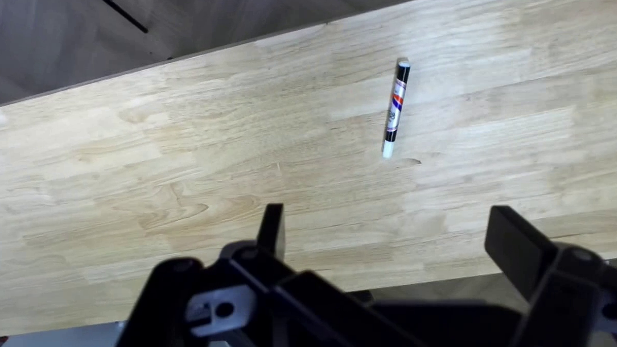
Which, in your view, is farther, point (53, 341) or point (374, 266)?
point (53, 341)

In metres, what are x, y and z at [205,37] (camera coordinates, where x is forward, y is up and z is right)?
(1.199, 0.430, -0.324)

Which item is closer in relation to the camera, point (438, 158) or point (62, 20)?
point (438, 158)

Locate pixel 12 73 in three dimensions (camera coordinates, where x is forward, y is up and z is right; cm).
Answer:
(133.7, 34.8, -102.8)

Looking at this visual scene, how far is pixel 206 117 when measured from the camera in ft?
1.901

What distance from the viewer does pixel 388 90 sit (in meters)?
0.534

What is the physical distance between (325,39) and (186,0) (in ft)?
2.722

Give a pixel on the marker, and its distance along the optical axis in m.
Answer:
(396,109), 0.533 m

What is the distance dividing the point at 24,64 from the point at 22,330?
894 mm

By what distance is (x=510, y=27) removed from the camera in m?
0.477

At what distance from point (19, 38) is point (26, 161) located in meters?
0.882

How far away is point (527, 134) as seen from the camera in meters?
0.552

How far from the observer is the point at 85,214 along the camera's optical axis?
70.5cm

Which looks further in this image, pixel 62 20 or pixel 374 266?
pixel 62 20

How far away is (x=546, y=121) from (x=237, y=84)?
0.449 metres

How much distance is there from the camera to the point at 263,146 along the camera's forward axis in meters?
0.599

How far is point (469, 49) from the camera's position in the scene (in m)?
0.495

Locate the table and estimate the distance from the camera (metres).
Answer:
[191, 140], 0.604 metres

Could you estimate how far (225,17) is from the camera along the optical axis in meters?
1.162
